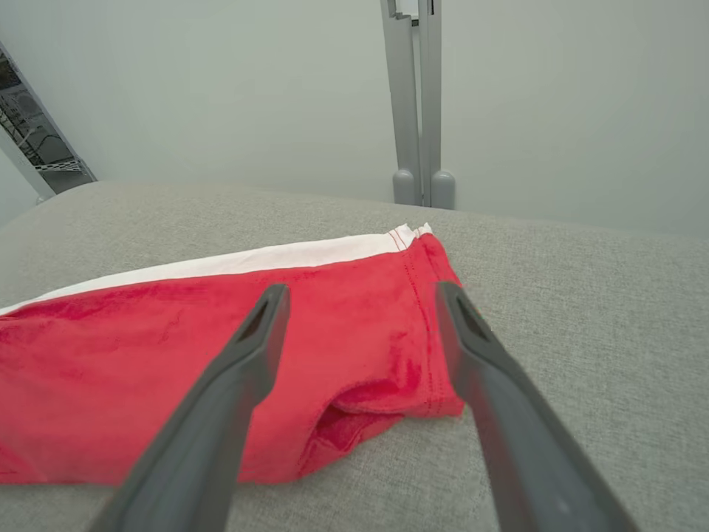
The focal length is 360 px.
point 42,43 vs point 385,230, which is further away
point 42,43
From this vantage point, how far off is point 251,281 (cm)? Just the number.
25.5
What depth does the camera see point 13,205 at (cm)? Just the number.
79.4
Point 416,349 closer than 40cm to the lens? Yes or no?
yes
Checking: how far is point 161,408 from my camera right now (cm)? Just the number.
18.8
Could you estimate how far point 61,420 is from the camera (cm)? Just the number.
17.9
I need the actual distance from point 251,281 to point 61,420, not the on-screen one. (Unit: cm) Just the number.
12.8
